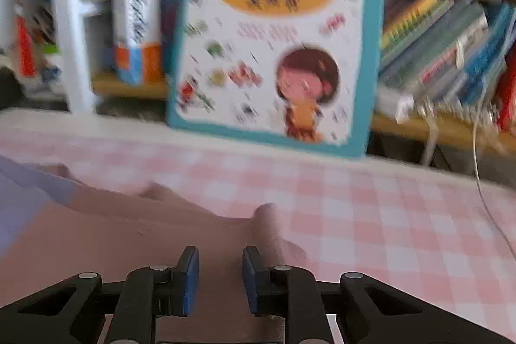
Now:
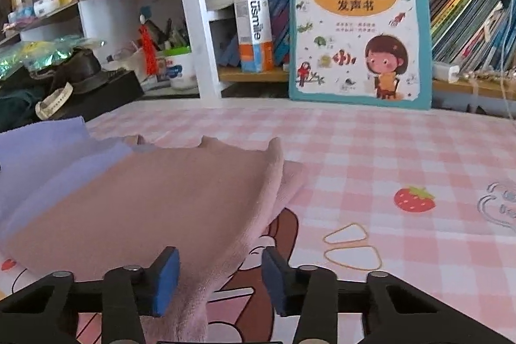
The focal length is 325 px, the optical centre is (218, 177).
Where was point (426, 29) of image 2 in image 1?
[373, 43]
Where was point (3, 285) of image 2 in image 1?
out of view
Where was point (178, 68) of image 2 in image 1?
[55, 71]
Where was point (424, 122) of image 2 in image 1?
[349, 188]
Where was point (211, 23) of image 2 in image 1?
[87, 17]
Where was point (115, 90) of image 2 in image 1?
out of view
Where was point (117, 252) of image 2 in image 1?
out of view
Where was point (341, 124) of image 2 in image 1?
[216, 188]
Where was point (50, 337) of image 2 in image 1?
on the gripper
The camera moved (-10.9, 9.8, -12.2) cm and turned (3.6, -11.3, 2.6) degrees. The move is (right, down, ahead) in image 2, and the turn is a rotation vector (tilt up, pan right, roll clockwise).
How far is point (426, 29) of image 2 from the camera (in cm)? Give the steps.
Same point in image 1: (373, 43)
Lens distortion: too large to triangulate
Depth by eye ~ 39.5 cm
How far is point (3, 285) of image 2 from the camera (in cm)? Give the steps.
Same point in image 1: out of view, so can't triangulate
Depth by eye ~ 21.5 cm
